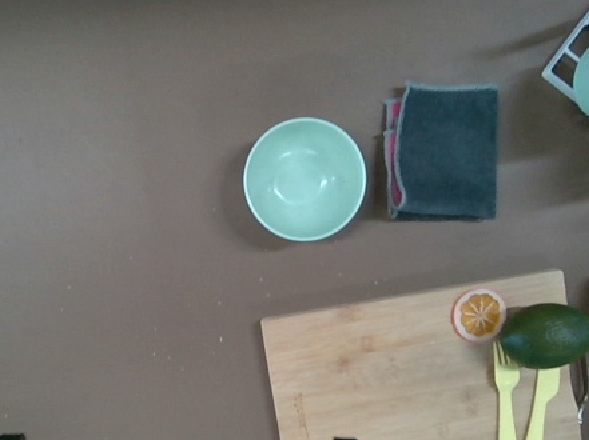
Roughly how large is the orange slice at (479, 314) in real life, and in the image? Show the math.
Physical size ≈ 5.7 cm
Opposite edges: (479, 290), (479, 342)
Size in pixels = 342 − 290 = 52 px
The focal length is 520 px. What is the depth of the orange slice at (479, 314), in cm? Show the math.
Distance from the camera = focal length × physical size / size in pixels = 520 × 5.7 / 52 = 57.0 cm
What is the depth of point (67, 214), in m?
0.57
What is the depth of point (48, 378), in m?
0.59
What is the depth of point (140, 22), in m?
0.55
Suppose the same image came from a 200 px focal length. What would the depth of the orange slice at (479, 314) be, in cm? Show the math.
Distance from the camera = focal length × physical size / size in pixels = 200 × 5.7 / 52 = 21.9 cm
